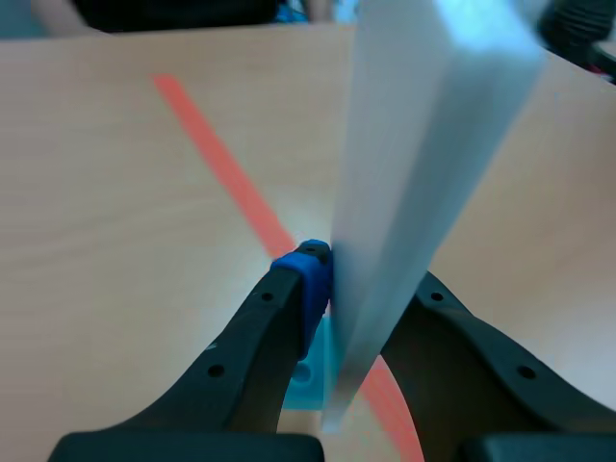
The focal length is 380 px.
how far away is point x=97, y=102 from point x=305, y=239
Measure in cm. approx. 21.7 centimeters
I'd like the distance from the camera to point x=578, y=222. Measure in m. approx. 0.310 meters
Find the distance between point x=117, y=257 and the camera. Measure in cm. approx. 21.6 centimeters
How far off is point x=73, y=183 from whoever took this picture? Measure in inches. approx. 9.8 inches
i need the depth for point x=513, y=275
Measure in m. approx. 0.257 meters
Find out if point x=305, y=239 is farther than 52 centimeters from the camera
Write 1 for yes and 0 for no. 0
